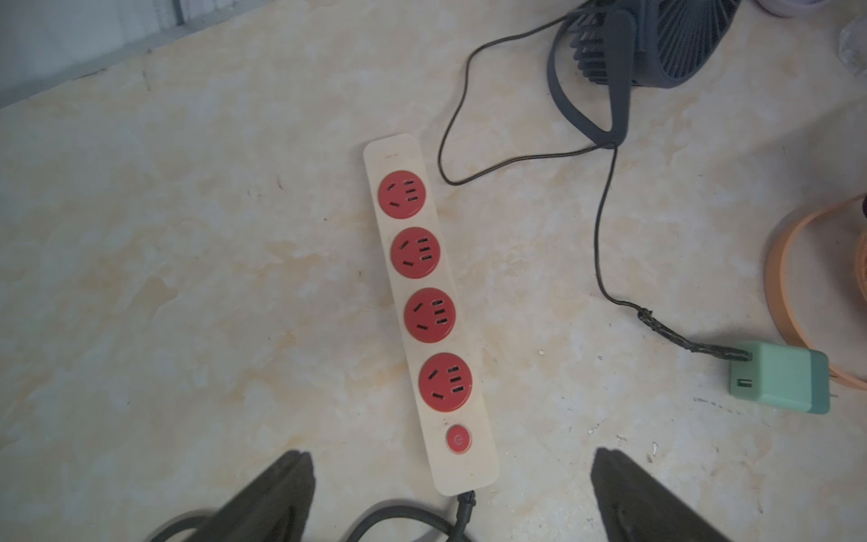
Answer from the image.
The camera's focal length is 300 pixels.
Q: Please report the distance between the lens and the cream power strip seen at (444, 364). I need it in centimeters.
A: Roughly 21.2 cm.
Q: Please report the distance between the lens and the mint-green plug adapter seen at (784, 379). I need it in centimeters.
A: Roughly 20.8 cm.
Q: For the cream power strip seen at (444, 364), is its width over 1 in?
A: Yes.
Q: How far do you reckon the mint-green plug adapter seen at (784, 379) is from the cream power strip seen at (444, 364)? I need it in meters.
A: Roughly 0.234 m.
